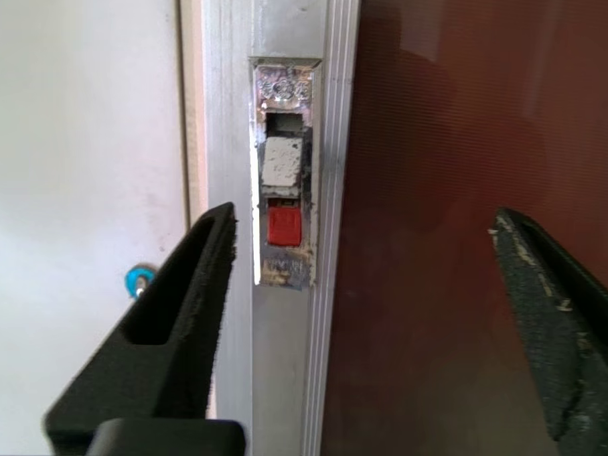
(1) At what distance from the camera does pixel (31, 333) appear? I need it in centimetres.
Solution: That's 60 cm.
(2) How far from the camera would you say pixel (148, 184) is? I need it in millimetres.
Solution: 480 mm, roughly.
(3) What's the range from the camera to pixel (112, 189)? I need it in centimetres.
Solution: Looks like 49 cm.
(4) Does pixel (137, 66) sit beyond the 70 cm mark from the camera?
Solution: no
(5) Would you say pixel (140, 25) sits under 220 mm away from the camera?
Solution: no
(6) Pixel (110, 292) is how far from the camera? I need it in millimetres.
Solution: Close to 545 mm.
